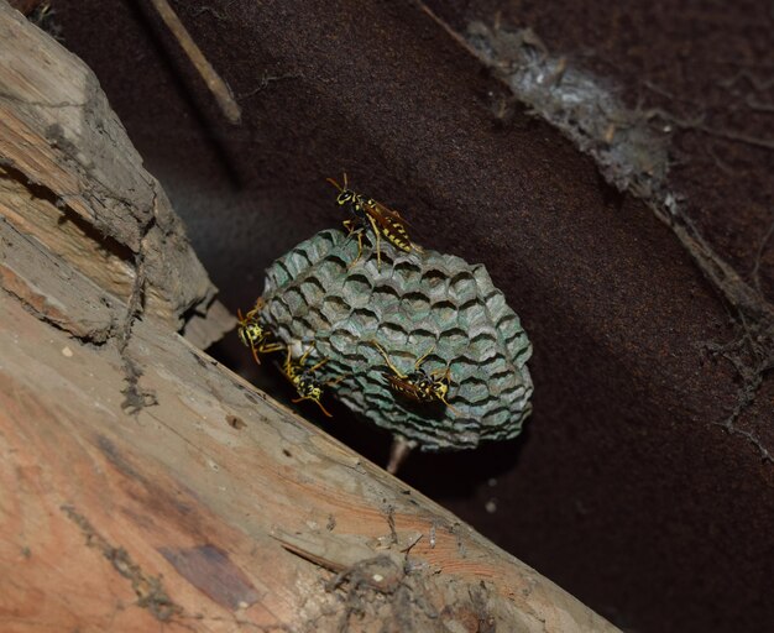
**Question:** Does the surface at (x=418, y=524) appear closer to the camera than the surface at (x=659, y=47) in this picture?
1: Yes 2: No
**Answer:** 1

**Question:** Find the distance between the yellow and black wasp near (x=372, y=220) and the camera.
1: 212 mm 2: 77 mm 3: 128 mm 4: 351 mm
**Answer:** 1

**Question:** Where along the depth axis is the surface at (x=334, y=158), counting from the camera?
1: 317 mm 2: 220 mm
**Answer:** 2

